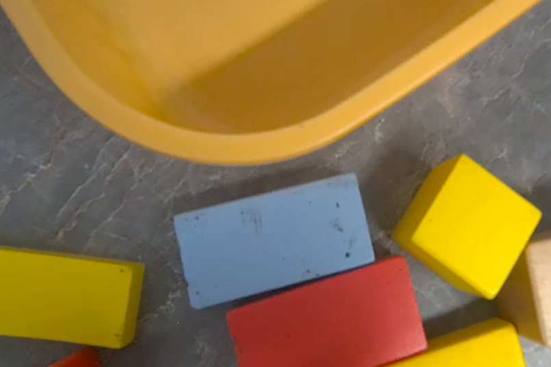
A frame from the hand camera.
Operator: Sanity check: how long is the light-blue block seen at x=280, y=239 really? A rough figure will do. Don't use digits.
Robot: fifty-nine millimetres
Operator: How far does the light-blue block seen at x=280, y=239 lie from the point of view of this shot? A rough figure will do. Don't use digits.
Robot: one hundred forty-seven millimetres
